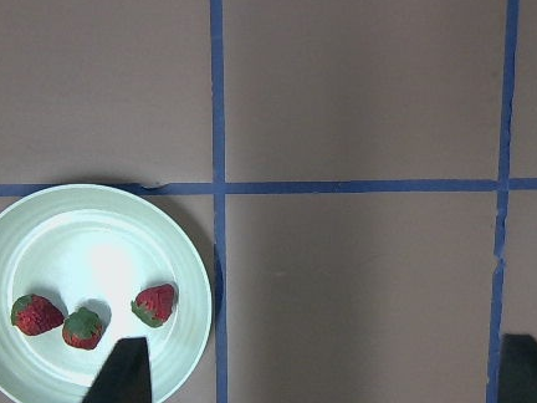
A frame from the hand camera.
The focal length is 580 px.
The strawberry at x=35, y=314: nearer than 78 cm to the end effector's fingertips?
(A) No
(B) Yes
B

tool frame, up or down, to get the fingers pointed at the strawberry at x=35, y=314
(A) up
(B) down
B

